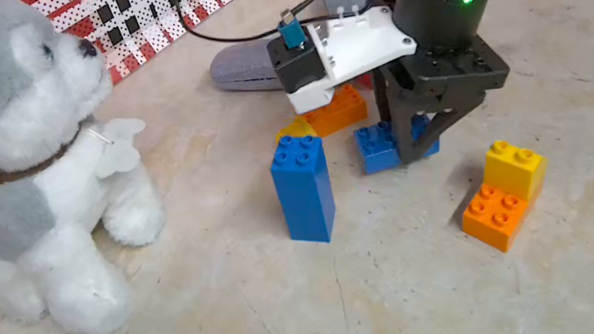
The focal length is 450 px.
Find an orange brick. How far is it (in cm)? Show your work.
Location: (496, 210)
Edge pixels: (481, 240), (505, 193)
Apparent size = √((505 - 481)² + (240 - 193)²) = 53 px
Actual size ≈ 3.6 cm
Depth = focal length · actual size / apparent size = 450 · 3.6 / 53 = 30.6 cm
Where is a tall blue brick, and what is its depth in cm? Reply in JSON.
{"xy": [300, 171], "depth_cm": 31.0}
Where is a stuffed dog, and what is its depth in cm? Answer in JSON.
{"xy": [11, 85], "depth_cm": 26.5}
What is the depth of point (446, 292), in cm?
30.3
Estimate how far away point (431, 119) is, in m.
0.345
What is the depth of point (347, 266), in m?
0.333
